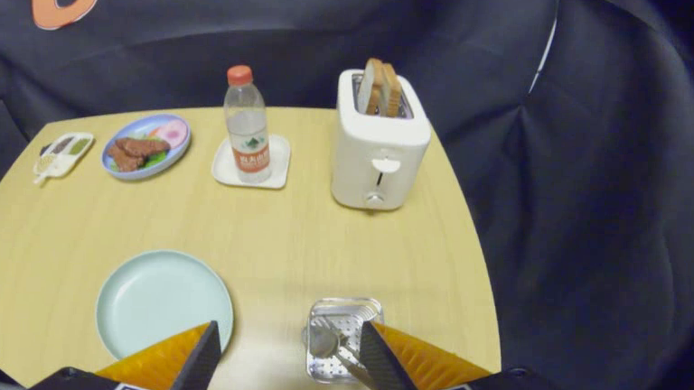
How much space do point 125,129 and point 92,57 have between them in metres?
0.343

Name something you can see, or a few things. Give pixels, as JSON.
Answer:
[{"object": "wire cutlery holder", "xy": [343, 338]}]

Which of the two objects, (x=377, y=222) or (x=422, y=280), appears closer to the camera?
(x=422, y=280)

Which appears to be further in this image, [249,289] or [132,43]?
[132,43]

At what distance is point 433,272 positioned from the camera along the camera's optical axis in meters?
0.406

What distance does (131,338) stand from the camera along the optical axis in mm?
258

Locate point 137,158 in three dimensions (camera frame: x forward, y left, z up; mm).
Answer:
(455, 400, 87)

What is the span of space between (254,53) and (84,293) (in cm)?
67.5

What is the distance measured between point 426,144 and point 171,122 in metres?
0.530

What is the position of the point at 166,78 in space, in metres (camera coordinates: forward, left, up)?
(0.602, 0.457, 0.363)

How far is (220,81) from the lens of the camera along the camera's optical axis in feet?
2.096

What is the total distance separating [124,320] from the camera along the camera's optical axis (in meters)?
0.273

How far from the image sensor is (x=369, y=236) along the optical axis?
0.438 meters

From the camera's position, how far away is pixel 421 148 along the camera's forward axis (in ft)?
1.180

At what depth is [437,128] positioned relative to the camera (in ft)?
2.591

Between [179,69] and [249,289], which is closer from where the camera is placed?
[249,289]

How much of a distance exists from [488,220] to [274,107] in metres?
0.730

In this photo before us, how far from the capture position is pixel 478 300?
0.379m
